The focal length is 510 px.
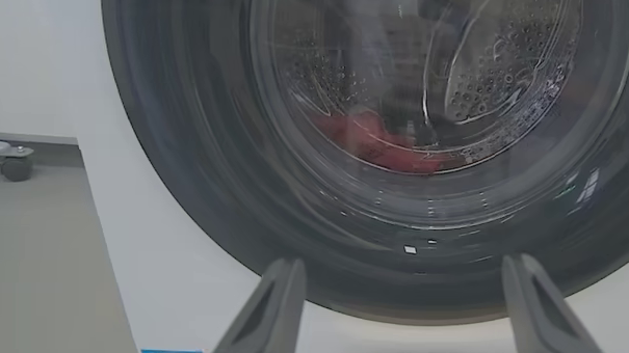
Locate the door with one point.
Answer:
(177, 77)

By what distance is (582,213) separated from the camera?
16.16 inches

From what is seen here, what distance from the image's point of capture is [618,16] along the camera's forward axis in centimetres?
37.6

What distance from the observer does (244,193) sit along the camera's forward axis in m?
0.456

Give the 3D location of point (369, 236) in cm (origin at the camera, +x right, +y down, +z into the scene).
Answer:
(5.2, 5.5, 46.4)

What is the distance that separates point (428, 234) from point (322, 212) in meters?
0.099

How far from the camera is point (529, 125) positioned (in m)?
0.444

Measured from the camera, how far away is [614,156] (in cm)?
39.3

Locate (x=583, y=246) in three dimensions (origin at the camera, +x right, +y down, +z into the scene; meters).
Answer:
(0.235, 0.061, 0.410)

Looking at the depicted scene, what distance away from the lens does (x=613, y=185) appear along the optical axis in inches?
15.61

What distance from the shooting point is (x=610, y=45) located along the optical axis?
385 mm

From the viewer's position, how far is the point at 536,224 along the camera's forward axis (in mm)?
428
